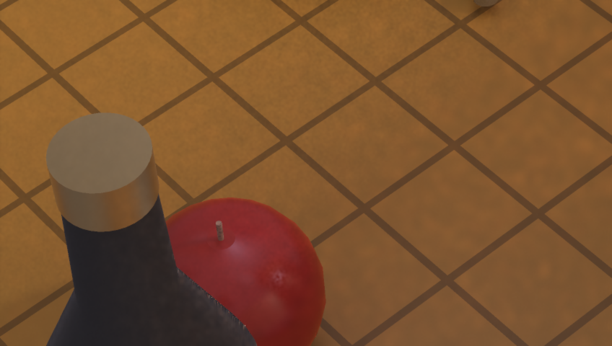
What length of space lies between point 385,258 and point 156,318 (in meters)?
0.321

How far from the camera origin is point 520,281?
903 millimetres

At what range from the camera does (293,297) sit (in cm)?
83.1

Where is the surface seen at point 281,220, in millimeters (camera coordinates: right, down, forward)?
(-10, 20, 850)

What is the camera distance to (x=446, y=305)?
897mm

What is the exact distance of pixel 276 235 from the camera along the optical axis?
33.01 inches

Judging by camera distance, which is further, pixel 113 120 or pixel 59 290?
pixel 59 290

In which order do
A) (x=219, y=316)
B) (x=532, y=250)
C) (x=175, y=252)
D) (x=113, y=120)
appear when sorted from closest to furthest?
(x=113, y=120), (x=219, y=316), (x=175, y=252), (x=532, y=250)

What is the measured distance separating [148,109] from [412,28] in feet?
0.456

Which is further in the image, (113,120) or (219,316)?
(219,316)

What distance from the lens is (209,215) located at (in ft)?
2.766

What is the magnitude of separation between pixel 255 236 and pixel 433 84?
0.605ft

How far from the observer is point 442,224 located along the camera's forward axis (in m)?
0.927

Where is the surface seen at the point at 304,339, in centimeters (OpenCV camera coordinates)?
(-0.1, 7.0, 84.3)

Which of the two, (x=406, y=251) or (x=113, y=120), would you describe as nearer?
(x=113, y=120)

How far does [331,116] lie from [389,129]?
1.15 inches

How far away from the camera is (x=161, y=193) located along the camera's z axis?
37.36 inches

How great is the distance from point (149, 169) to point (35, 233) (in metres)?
0.383

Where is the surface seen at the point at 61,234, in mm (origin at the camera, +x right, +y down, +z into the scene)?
(-113, 29, 937)

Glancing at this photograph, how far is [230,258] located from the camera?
82.6cm

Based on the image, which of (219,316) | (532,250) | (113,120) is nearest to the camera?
(113,120)

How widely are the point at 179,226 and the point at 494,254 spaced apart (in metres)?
0.156

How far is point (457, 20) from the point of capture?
3.316 ft
